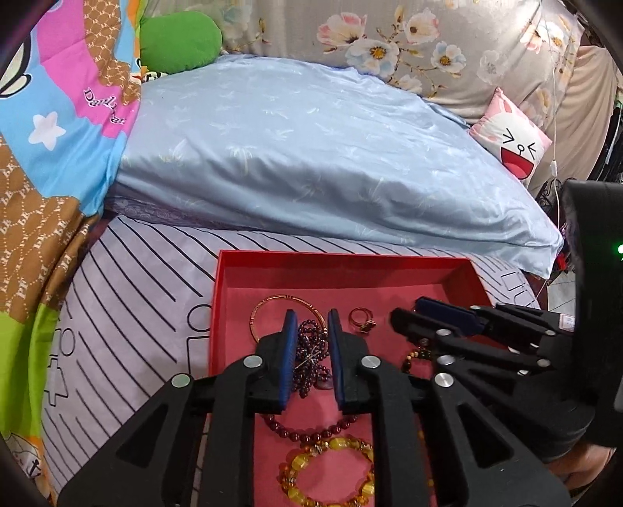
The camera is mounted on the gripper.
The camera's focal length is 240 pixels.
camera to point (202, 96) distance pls Estimated at 14 in.
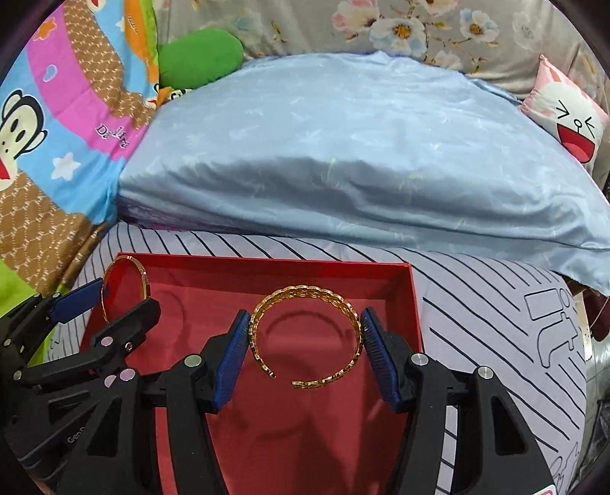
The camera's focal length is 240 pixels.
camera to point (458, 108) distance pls Estimated at 14 in.
